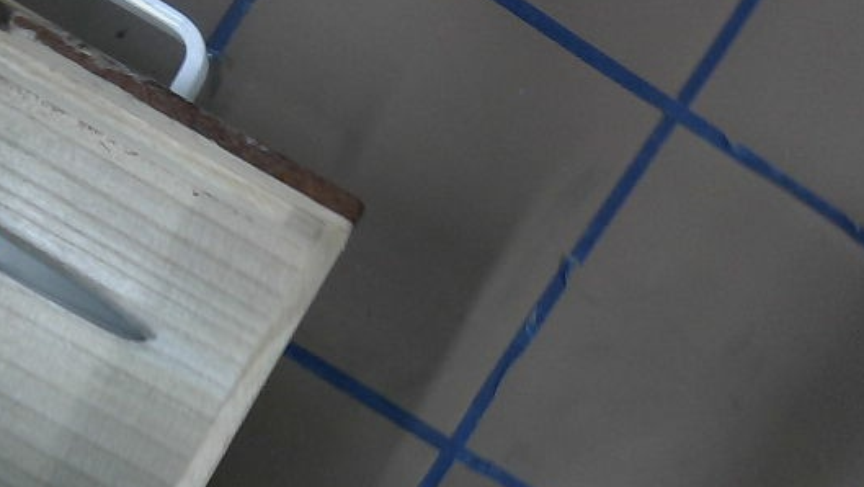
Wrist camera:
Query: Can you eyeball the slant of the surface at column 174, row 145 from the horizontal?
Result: 74 degrees
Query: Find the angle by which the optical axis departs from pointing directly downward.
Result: 7 degrees
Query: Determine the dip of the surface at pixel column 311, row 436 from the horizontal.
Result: 0 degrees
